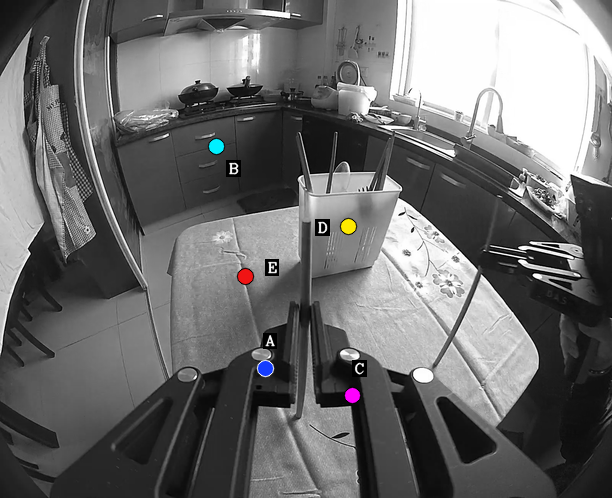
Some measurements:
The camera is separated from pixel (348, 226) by 325 millimeters.
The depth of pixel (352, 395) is 67 millimeters.
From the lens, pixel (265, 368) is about 75 millimeters away.
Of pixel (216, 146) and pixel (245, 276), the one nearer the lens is pixel (245, 276).
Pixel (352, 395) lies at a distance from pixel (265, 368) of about 32 millimeters.
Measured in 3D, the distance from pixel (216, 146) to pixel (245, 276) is 1478 millimeters.
